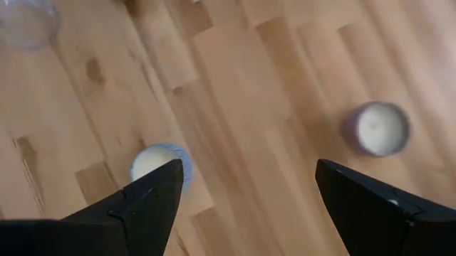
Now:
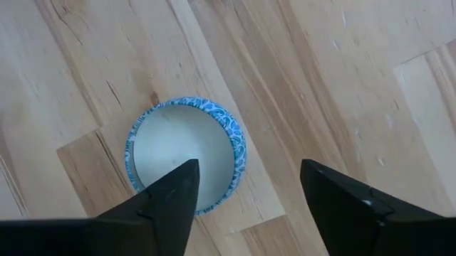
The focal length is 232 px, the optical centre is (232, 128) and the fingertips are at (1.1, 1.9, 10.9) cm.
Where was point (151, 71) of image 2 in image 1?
[141, 126]
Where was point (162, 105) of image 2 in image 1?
[149, 147]
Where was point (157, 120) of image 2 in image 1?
[148, 154]
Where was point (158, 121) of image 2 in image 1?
[148, 155]
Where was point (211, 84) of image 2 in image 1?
[174, 135]
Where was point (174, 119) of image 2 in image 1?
[156, 154]
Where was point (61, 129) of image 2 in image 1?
[80, 159]
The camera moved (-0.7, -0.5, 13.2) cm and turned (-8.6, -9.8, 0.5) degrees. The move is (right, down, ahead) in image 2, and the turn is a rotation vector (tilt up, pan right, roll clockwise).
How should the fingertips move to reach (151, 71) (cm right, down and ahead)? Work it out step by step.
Match in image 1: (141, 126)
Lens distortion: small
Without the rotation = (141, 126) rotated by (8.6, 9.8, -0.5) degrees = (183, 92)
Disparity in x = 183 − 151 = 32 px
Pixels from centre = 183 − 232 = -49 px
Depth = (focal length × move right − pixels from centre × move ahead) / disparity = (232 × (-0.7) − (-49) × 13.2) / 32 = (-162.4 − (-646.8)) / 32 = 484.4 / 32 = 15.1 cm
Right of the camera = (x − centre x) × depth / focal length = (151 − 232) × 15.1 / 232 = -5.3 cm
Down from the camera = (y − centre y) × depth / focal length = (71 − 128) × 15.1 / 232 = -3.7 cm
From the fingertips = (right, down, depth) − fingertips = (-5.3, -3.7, 15.1) − (1.1, 1.9, 10.9) = (-6.4, -5.6, 4.2) cm
Between the fingers? no
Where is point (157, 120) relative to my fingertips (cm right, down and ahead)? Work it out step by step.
Match in image 1: (148, 154)
Lens distortion: small
Without the rotation = (148, 154) rotated by (8.6, 9.8, -0.5) degrees = (191, 119)
Disparity in x = 191 − 157 = 34 px
Pixels from centre = 191 − 232 = -41 px
Depth = (focal length × move right − pixels from centre × move ahead) / disparity = (232 × (-0.7) − (-41) × 13.2) / 34 = (-162.4 − (-541.2)) / 34 = 378.8 / 34 = 11.1 cm
Right of the camera = (x − centre x) × depth / focal length = (157 − 232) × 11.1 / 232 = -3.6 cm
Down from the camera = (y − centre y) × depth / focal length = (120 − 128) × 11.1 / 232 = -0.4 cm
From the fingertips = (right, down, depth) − fingertips = (-3.6, -0.4, 11.1) − (1.1, 1.9, 10.9) = (-4.7, -2.3, 0.2) cm
Between the fingers? no
